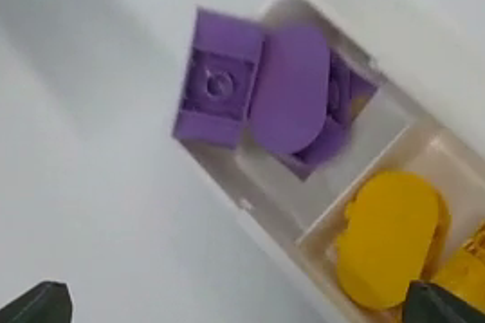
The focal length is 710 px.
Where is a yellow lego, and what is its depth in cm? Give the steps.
Location: (399, 213)
Edge pixels: (345, 214), (427, 263)
Apparent size = sqrt((427 - 345)**2 + (263 - 214)**2) = 96 px
True size ~ 4.3 cm
Distance = focal length * true size / apparent size = 710 * 4.3 / 96 = 31.8 cm
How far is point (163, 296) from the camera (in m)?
0.404
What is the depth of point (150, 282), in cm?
40.9
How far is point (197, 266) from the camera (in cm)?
39.8
